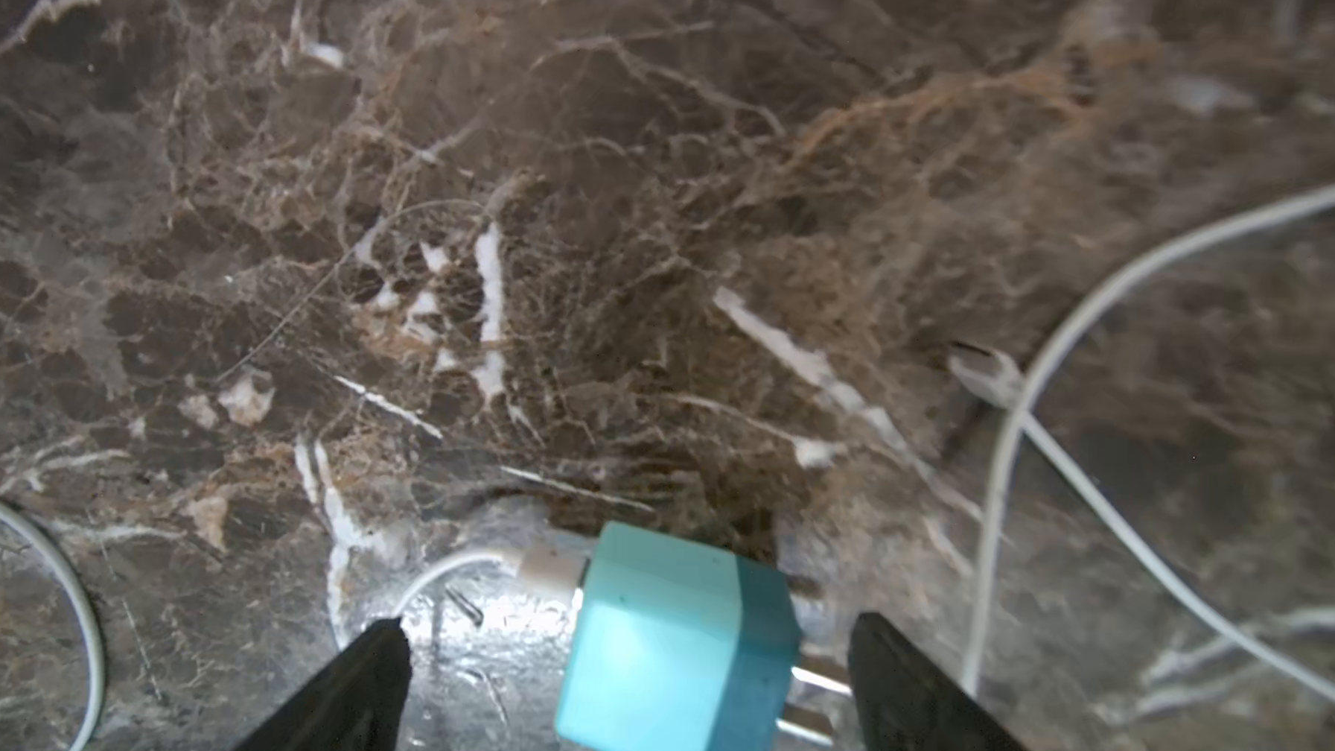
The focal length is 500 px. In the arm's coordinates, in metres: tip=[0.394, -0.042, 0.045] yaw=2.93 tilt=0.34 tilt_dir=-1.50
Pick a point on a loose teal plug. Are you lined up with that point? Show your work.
Loose teal plug: pixel (676, 661)
Where the gripper would land: (633, 617)
Error right in the picture ≈ 0.009 m
Error up in the picture ≈ -0.008 m
Picture right, in the arm's axes = (cos(yaw), sin(yaw)) = (cos(2.93), sin(2.93)) = (-0.978, 0.210)
Picture up, in the arm's axes = (-sin(yaw), cos(yaw)) = (-0.210, -0.978)
Move = error right · picture right + error up · picture up = 0.009 · (-0.978, 0.210) + (-0.008) · (-0.210, -0.978) = (-0.007, 0.010) m
New position = tip + move = (0.394, -0.042) + (-0.007, 0.010) = (0.387, -0.032) m
Length of the move = √((-0.007)² + 0.010²) = 0.012 m
Lined up (within 0.02 m)? 0.012 < 0.02, so yes
